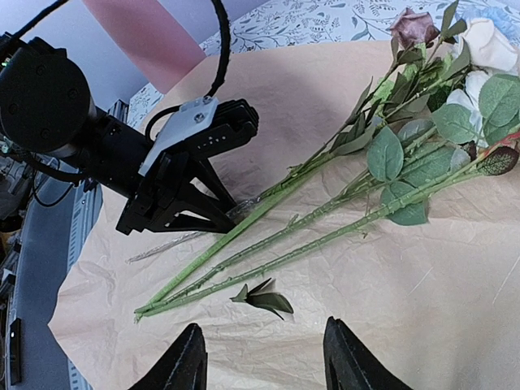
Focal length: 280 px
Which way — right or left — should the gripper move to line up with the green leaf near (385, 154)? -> Right
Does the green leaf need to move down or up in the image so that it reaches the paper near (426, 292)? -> Down
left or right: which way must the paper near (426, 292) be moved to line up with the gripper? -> Left
